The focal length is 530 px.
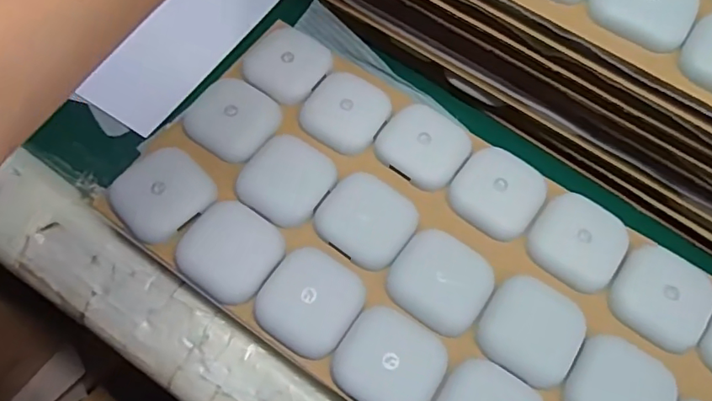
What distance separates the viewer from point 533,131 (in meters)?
0.45

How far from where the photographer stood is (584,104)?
39.3cm

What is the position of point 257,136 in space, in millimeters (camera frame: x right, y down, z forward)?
(-76, -50, 413)

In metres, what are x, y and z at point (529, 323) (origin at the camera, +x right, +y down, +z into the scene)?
(0.118, 0.083, 0.359)

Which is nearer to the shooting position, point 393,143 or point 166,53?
point 393,143

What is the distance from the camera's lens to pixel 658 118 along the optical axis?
366 millimetres

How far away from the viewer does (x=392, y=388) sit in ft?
1.10

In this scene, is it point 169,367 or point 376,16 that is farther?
point 376,16

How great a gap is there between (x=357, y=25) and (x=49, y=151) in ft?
0.95

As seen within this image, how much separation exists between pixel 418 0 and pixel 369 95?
0.273ft

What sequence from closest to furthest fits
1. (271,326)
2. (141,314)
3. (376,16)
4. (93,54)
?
(93,54)
(271,326)
(141,314)
(376,16)

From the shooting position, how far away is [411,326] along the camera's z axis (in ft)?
1.17

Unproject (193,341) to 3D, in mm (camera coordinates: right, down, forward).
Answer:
(-116, 101, 381)

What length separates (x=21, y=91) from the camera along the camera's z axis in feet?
0.83

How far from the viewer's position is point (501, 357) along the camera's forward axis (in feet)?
1.16

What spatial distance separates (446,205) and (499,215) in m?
0.04

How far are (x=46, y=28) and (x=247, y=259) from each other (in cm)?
18.4

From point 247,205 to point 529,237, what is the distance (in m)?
0.21

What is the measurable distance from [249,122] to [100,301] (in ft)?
0.57

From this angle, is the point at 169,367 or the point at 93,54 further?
the point at 169,367

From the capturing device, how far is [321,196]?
0.40 meters

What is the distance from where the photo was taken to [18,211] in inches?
16.49

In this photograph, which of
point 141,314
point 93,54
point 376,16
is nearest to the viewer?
point 93,54
